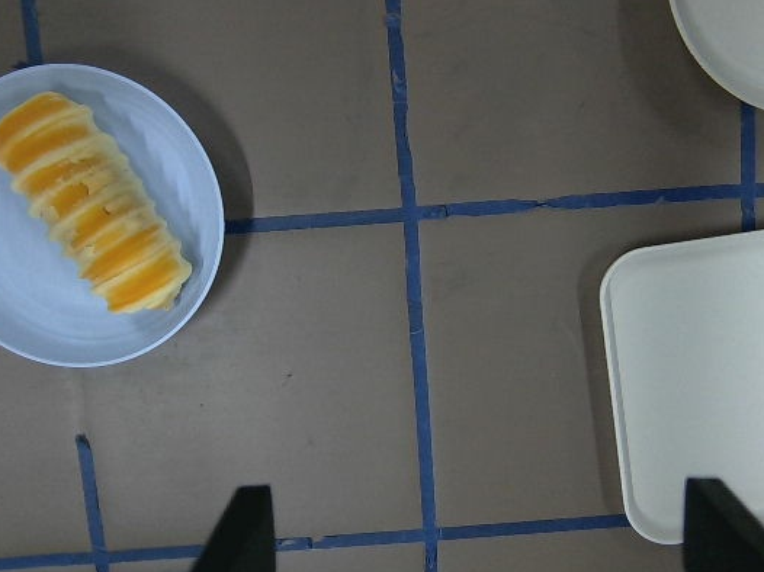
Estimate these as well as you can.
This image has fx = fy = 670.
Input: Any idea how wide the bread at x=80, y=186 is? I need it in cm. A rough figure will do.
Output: My estimate is 7 centimetres.
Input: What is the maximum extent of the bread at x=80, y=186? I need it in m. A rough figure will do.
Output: 0.16 metres or so.
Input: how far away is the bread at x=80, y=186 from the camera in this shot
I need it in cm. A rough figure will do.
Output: Estimated at 42 centimetres.
